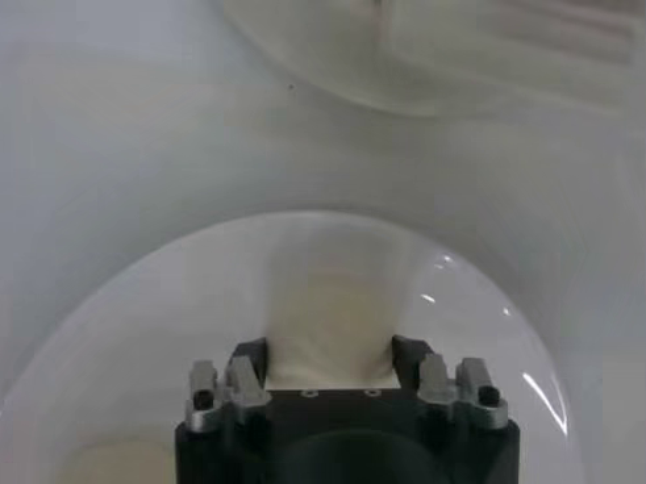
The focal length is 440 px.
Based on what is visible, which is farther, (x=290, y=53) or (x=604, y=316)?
(x=604, y=316)

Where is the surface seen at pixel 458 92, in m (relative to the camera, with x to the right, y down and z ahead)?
(0.083, -0.091, 0.269)

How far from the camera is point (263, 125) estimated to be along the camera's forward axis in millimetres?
244

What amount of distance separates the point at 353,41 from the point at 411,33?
0.036 m

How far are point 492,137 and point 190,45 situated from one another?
18.8 cm

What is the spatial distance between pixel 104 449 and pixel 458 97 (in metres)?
0.277

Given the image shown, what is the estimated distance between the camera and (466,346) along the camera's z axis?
0.249 meters

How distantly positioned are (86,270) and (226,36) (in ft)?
0.486

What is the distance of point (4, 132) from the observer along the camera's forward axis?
8.44 inches

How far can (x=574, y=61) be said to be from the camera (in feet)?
0.953

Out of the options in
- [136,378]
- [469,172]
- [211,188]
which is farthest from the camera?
[469,172]

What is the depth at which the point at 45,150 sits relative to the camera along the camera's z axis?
21.8 centimetres

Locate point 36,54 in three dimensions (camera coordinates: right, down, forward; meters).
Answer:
(-0.148, -0.097, 0.219)

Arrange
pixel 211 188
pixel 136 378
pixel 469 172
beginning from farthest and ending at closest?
pixel 469 172
pixel 211 188
pixel 136 378

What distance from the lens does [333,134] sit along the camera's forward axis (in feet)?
0.827

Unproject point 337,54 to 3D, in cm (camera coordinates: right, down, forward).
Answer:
(0.8, -10.7, 25.0)

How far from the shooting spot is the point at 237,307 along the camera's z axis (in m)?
0.222

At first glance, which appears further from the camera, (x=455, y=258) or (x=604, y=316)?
(x=604, y=316)

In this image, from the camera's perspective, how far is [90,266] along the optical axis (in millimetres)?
220

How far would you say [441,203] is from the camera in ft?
0.868

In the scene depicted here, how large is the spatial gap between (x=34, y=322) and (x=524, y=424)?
0.274 metres

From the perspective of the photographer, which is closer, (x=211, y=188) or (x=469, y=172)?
(x=211, y=188)

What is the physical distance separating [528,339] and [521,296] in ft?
0.115
